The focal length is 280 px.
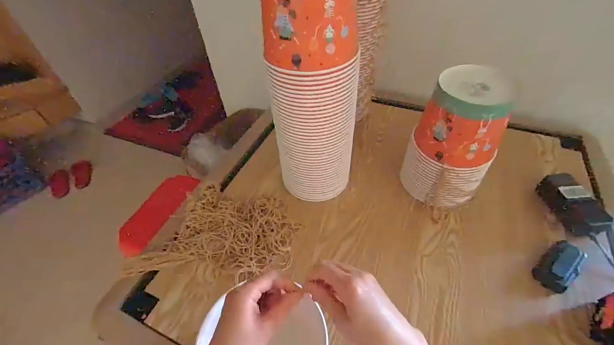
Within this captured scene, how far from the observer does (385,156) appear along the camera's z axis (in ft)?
2.39

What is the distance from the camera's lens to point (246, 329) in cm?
27.4

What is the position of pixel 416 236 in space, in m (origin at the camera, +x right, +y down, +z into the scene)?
(0.225, 0.131, 0.564)

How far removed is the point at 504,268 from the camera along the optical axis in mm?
504

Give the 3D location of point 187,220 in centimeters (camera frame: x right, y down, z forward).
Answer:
(-24.9, 9.9, 57.5)

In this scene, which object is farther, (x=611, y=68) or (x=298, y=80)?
(x=611, y=68)

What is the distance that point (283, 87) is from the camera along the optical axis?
0.46 m

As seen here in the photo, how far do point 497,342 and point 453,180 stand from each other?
0.27m

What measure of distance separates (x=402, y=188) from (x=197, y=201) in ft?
1.53

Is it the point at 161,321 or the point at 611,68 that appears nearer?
the point at 161,321

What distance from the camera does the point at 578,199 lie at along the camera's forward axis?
545 mm

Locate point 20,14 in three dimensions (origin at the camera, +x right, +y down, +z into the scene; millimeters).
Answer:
(-501, -276, 482)

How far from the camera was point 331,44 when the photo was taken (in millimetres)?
390

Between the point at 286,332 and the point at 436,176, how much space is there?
39.6 cm

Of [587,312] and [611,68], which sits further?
[611,68]

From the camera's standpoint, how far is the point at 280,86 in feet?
1.51

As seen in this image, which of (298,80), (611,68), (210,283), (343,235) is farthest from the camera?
(611,68)

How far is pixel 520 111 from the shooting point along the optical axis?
866 mm

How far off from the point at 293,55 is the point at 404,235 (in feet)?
1.33

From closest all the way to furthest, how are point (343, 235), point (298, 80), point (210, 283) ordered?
point (298, 80) → point (210, 283) → point (343, 235)

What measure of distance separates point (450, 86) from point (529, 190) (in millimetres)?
329

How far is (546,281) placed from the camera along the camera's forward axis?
18.99 inches

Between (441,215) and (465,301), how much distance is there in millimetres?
174
